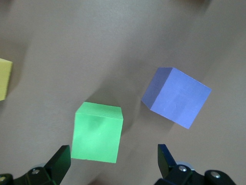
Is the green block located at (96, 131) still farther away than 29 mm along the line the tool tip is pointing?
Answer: no
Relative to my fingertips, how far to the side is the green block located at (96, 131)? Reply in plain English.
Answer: The left/right displacement of the green block located at (96, 131) relative to the tool tip is 2.2 cm left.
